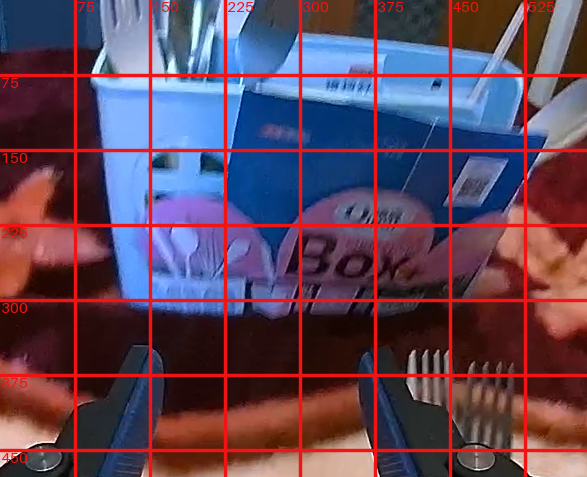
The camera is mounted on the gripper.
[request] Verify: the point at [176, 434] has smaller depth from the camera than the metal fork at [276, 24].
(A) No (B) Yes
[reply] (B) Yes
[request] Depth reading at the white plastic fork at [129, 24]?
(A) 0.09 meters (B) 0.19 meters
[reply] (B) 0.19 meters
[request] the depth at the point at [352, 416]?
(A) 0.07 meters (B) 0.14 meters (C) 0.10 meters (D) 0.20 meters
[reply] (D) 0.20 meters
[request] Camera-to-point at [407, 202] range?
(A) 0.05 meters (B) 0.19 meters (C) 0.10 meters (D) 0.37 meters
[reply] (B) 0.19 meters
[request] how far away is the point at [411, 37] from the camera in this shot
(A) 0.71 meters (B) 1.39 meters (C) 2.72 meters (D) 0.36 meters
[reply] (B) 1.39 meters
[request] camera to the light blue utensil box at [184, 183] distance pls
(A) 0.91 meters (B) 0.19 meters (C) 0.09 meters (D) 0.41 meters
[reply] (B) 0.19 meters
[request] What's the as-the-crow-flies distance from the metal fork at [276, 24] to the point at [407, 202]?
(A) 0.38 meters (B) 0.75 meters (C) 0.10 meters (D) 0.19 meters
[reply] (C) 0.10 meters
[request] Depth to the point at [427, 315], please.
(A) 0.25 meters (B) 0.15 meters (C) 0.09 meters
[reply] (A) 0.25 meters
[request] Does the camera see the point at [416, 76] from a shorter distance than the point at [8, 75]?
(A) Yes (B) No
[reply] (A) Yes
